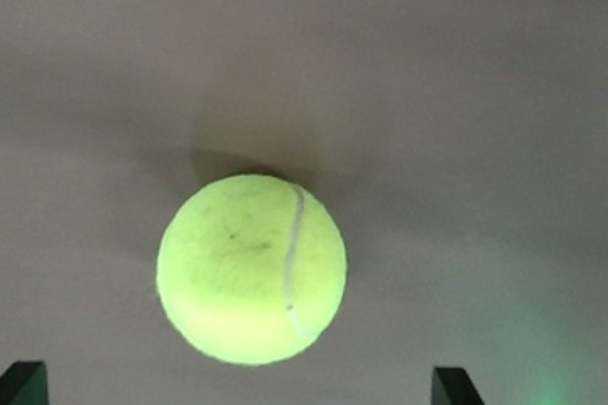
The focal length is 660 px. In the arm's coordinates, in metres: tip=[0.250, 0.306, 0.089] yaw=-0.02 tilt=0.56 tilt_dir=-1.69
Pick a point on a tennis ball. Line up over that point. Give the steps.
Tennis ball: at (252, 262)
Where the gripper would land: (263, 213)
Error right in the image ≈ -0.003 m
Error up in the image ≈ -0.008 m
Image right, in the arm's axes = (cos(yaw), sin(yaw)) = (cos(-0.02), sin(-0.02)) = (1.000, -0.020)
Image up, in the arm's axes = (-sin(yaw), cos(yaw)) = (0.020, 1.000)
Move = error right × image right + error up × image up = -0.003 × (1.000, -0.020) + (-0.008) × (0.020, 1.000) = (-0.003, -0.008) m
Goal = tip + move = (0.250, 0.306) + (-0.003, -0.008) = (0.247, 0.298) m
Length of the move = √((-0.003)² + (-0.008)²) = 0.009 m
Lined up already (within 0.02 m)? 0.009 < 0.02, so yes
